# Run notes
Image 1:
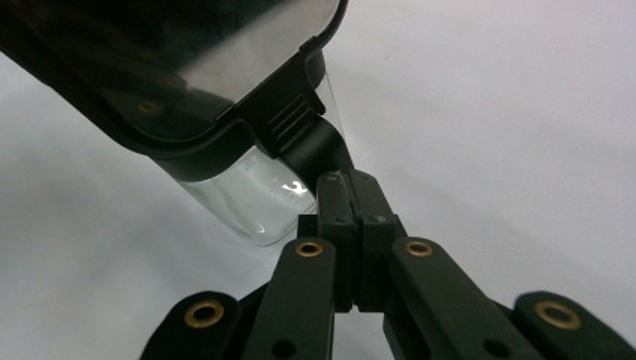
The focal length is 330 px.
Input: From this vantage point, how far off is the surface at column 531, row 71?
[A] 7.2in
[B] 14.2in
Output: A
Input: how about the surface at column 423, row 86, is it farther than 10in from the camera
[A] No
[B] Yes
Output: A
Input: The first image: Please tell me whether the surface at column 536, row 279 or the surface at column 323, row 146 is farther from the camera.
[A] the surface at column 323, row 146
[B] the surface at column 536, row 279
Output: B
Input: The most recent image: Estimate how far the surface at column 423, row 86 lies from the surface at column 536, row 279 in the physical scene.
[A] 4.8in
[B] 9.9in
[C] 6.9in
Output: A
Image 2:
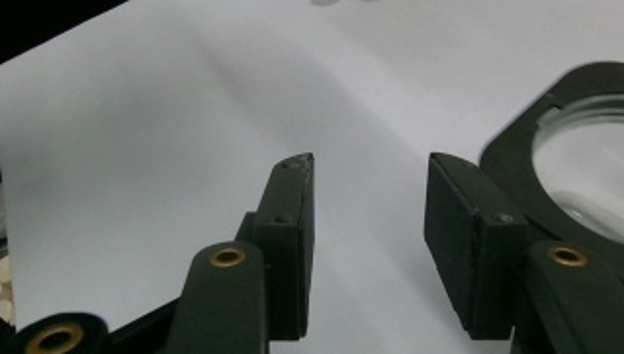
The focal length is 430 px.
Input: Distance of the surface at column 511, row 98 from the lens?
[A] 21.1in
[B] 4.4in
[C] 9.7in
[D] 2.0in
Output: C
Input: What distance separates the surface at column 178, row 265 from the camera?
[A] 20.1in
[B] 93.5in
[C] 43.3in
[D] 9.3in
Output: D
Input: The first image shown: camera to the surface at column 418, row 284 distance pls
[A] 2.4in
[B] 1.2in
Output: A
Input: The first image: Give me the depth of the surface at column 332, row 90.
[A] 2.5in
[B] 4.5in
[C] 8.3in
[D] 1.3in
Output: C
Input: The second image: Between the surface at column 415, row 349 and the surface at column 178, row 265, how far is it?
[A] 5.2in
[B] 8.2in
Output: A
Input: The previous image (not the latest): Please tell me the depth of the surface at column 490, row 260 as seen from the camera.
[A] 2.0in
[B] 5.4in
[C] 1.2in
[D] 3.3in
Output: B
